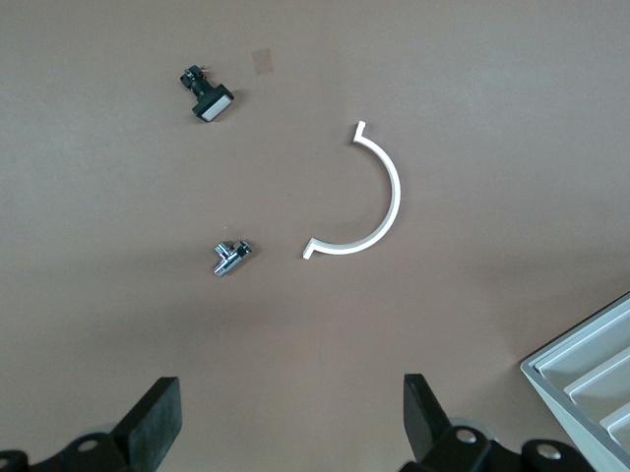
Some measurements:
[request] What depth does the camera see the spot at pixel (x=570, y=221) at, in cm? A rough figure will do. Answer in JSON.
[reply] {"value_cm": 53}
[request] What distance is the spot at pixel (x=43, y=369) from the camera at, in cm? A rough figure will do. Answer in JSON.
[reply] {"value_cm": 57}
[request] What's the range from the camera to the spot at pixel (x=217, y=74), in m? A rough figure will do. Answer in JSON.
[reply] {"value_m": 0.49}
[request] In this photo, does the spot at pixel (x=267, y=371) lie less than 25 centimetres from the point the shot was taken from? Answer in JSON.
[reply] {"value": false}
